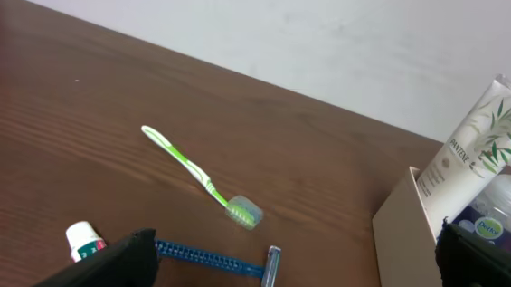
**Suppose I mirror this picture across its vertical axis. Would the small bottle at (85, 241) then appear on the left or right?**
Right.

**Swiping the small bottle at (85, 241) toward the gripper: left or right, from the camera's view?**
Right.

